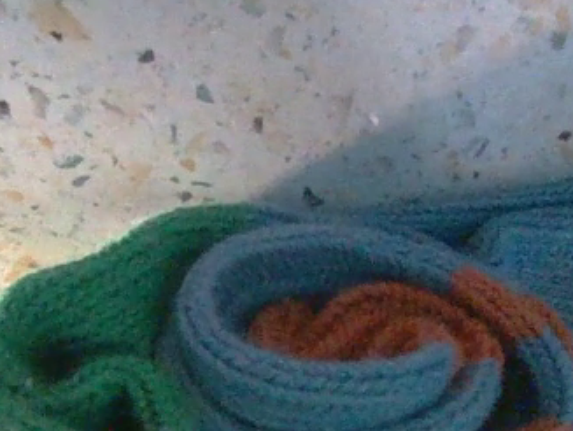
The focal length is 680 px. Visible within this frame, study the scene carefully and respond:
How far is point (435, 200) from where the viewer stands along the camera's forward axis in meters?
0.086

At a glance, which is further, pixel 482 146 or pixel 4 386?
pixel 482 146

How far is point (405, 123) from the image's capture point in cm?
7.9

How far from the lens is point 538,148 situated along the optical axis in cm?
8.4

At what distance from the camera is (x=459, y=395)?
0.211 ft

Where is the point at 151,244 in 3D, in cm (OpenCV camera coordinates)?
(-1.4, 0.3, 7.2)

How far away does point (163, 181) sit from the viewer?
0.078 m

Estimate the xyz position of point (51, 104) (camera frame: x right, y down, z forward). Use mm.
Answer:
(-24, -11, 70)

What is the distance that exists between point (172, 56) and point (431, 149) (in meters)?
0.032

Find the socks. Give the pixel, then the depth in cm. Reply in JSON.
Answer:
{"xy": [312, 403], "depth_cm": 5.9}

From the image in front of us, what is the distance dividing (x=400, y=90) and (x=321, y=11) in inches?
0.52

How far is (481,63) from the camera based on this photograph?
0.251 feet

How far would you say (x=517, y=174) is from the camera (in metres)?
0.086

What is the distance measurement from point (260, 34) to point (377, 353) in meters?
0.034

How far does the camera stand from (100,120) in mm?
72
